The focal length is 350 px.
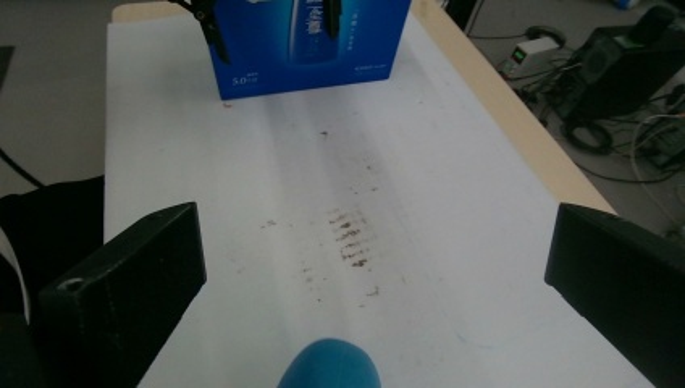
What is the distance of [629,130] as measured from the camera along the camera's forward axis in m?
1.55

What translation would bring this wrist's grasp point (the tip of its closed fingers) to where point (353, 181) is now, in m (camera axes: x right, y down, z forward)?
(0.004, -0.020, 0.305)

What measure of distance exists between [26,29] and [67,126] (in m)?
0.63

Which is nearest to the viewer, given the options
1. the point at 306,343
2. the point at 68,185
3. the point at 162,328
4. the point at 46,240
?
the point at 162,328

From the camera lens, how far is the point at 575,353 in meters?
0.33

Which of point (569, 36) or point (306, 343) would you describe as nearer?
point (306, 343)

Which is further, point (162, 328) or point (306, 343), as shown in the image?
point (306, 343)

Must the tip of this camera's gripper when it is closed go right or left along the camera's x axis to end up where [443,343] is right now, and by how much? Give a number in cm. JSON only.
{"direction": "right", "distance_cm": 8.6}

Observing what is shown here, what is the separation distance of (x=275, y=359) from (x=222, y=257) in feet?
0.36

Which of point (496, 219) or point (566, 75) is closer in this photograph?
point (496, 219)

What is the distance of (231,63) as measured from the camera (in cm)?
42.4

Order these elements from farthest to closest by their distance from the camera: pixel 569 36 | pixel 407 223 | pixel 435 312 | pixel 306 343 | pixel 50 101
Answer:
1. pixel 569 36
2. pixel 50 101
3. pixel 407 223
4. pixel 435 312
5. pixel 306 343

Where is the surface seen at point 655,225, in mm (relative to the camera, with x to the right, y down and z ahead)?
(1154, 118, 1285)

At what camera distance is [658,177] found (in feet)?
4.65

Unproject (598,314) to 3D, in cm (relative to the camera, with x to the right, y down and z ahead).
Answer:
(5.9, 2.8, 7.9)

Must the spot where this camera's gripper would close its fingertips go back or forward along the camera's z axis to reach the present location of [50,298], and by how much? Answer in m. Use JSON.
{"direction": "back", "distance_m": 0.059}

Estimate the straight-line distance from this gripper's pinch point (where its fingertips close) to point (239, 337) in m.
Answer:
0.25

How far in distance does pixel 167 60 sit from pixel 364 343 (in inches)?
18.24

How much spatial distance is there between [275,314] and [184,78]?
353 mm

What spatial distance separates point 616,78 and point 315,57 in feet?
4.64

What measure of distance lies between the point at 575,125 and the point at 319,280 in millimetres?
1609

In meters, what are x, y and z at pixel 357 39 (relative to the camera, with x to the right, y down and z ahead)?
(0.021, -0.199, 0.452)

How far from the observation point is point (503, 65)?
167.5cm

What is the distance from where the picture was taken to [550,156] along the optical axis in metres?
0.48

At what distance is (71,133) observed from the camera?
1.21m

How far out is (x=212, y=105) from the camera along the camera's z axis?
46.2 cm

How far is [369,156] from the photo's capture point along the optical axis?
0.44 m
